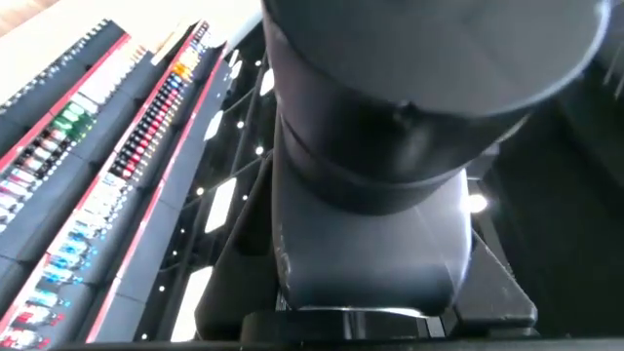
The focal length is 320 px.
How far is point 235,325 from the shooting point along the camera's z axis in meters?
0.072

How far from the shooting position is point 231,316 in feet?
0.240

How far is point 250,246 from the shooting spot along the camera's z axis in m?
0.087

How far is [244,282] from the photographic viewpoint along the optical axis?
0.079m

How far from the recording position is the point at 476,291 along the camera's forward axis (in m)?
0.076

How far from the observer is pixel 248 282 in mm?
79

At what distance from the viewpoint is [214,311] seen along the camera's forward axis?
0.074m
